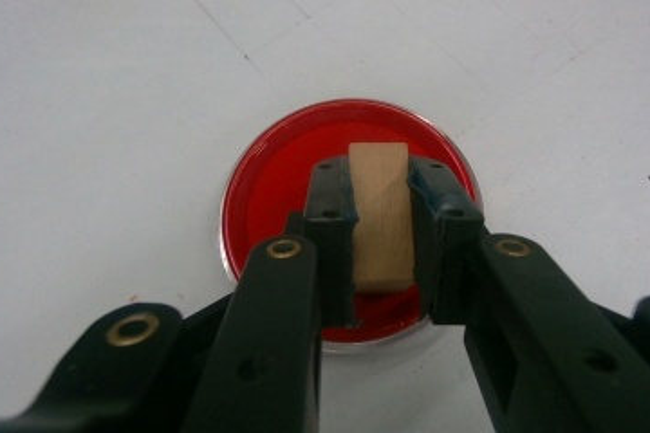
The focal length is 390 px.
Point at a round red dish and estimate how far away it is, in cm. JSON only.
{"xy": [311, 136], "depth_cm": 12.8}
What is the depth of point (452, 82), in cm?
14.6
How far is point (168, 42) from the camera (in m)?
0.160
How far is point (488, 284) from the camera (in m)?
0.074
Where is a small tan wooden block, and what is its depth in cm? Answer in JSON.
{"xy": [381, 237], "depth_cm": 10.1}
